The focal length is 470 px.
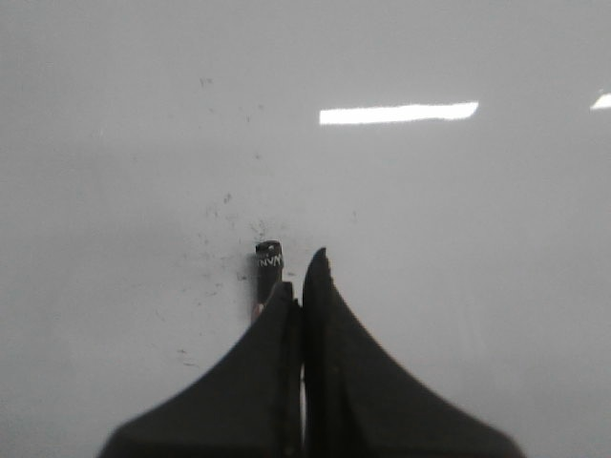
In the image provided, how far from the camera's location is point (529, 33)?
1.167 ft

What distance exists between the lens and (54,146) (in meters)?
0.355

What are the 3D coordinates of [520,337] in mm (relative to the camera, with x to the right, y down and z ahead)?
(181, 109, 397)

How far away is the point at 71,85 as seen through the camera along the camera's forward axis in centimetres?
34.7

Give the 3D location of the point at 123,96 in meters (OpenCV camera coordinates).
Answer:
(-0.136, -0.083, 0.351)

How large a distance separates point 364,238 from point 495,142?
0.127 m

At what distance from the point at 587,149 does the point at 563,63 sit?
7.0 centimetres

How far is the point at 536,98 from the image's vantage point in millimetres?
365

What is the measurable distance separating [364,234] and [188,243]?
0.462 ft

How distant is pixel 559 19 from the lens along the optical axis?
13.96 inches

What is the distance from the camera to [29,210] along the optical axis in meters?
0.363

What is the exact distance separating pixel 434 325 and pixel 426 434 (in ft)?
1.161

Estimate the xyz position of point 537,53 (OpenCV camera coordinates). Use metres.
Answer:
(0.175, -0.117, 0.359)

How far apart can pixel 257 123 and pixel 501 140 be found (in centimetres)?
19.2

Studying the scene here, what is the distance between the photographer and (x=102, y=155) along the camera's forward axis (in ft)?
1.174

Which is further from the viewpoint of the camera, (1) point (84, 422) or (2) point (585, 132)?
(1) point (84, 422)

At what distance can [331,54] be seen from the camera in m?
0.353

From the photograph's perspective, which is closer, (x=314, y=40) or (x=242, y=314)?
(x=314, y=40)

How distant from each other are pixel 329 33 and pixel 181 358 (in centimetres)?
28.4

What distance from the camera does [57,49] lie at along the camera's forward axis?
0.343 meters

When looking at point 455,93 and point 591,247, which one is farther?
point 591,247
